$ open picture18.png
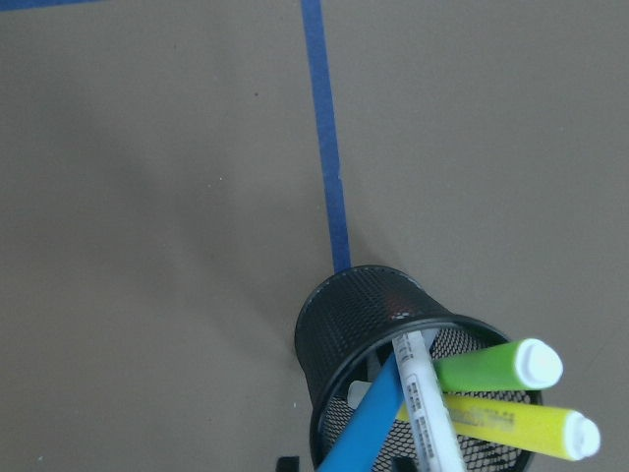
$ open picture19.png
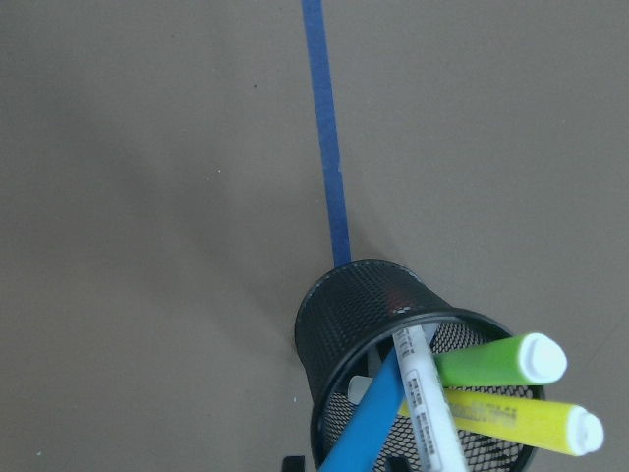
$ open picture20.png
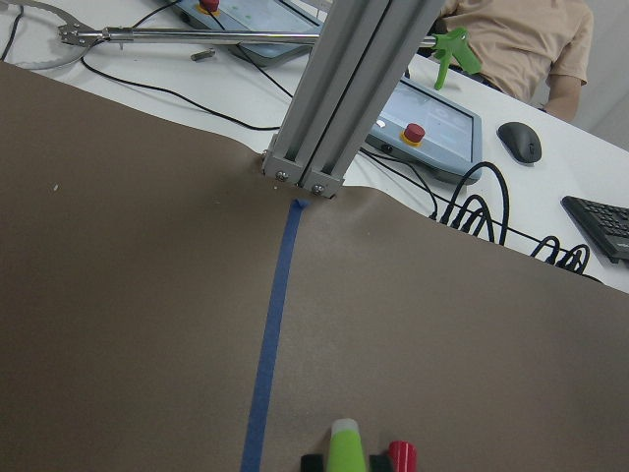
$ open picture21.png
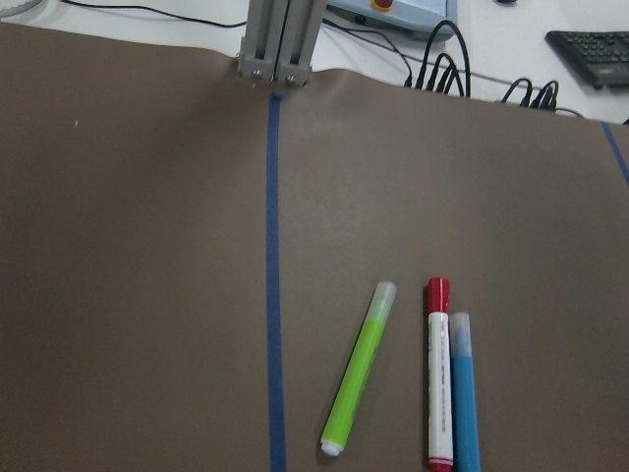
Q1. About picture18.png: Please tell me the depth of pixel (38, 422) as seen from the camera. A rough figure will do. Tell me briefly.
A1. From the lens, pixel (38, 422) is about 246 millimeters away.

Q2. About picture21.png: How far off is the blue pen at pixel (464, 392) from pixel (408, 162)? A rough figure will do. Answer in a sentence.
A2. The distance from pixel (408, 162) to the blue pen at pixel (464, 392) is 215 millimeters.

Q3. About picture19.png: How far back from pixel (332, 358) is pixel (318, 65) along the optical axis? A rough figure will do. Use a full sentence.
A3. The depth of pixel (318, 65) minus the depth of pixel (332, 358) comes out to 58 millimeters.

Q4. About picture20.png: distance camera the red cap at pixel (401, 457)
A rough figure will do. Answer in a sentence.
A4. Seen from the camera, the red cap at pixel (401, 457) lies at a depth of 262 millimeters.

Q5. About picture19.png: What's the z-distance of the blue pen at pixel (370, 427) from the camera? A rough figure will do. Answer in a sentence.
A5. The distance from the camera to the blue pen at pixel (370, 427) is 165 millimeters.

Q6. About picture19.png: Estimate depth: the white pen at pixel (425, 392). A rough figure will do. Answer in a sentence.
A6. Looking through the camera, the white pen at pixel (425, 392) is about 165 millimeters away.

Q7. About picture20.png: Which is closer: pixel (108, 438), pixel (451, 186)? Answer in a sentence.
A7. Of pixel (108, 438) and pixel (451, 186), the shallower in depth is pixel (108, 438).

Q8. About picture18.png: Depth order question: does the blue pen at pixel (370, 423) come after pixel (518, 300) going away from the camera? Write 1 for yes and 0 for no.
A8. 0

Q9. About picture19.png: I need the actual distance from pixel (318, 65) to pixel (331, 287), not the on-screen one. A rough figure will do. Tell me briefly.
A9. The distance of pixel (318, 65) from pixel (331, 287) is about 113 millimeters.

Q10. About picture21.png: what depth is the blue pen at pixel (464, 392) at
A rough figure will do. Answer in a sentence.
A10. Judging by eye, the blue pen at pixel (464, 392) is 328 millimeters from the camera.

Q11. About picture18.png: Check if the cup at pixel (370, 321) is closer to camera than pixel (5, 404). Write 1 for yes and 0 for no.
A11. 1

